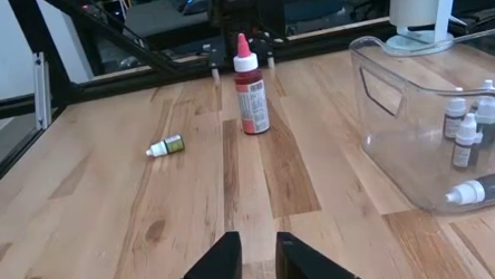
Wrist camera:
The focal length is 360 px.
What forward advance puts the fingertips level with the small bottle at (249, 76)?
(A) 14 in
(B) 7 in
(A) 14 in
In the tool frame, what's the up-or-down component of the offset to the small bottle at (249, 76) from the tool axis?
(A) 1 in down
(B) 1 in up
(B) 1 in up
